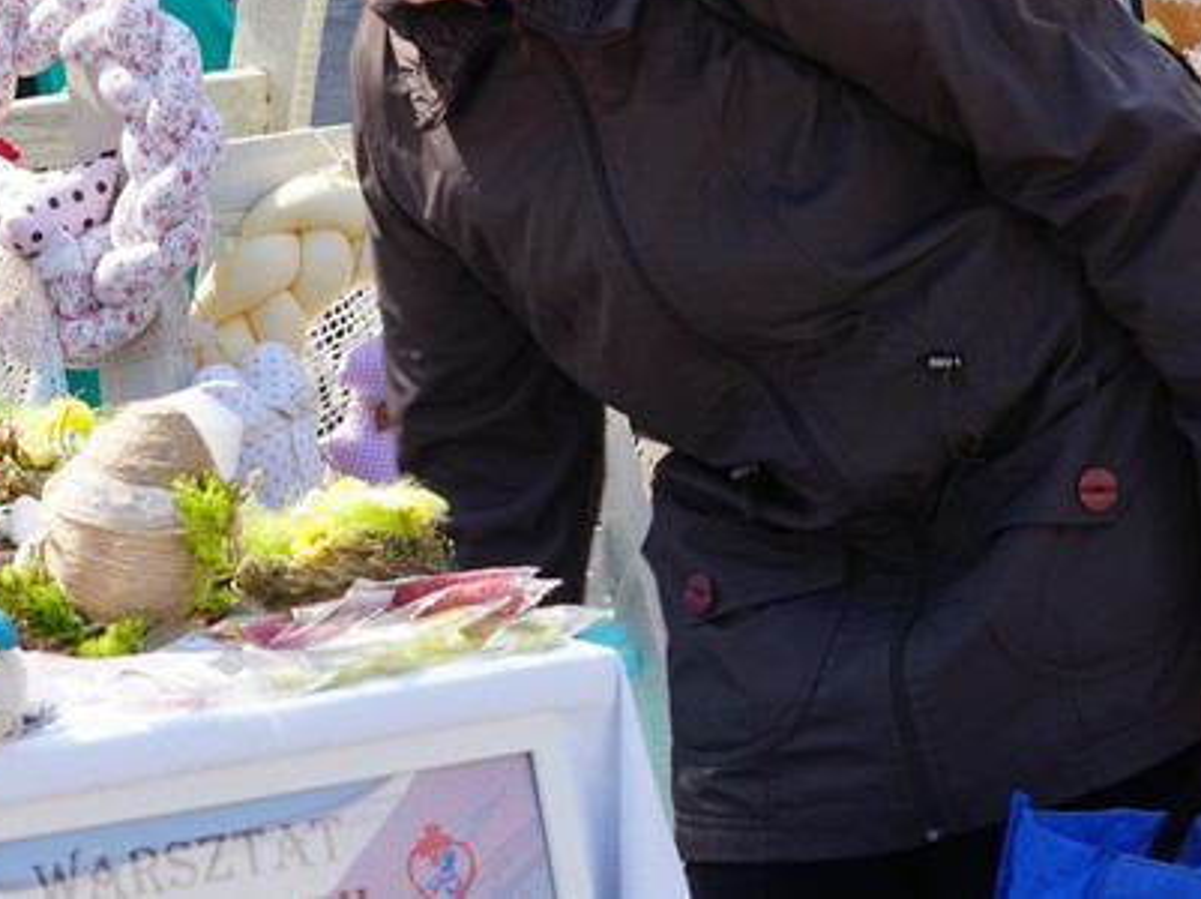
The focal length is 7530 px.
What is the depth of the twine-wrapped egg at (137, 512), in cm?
453.2
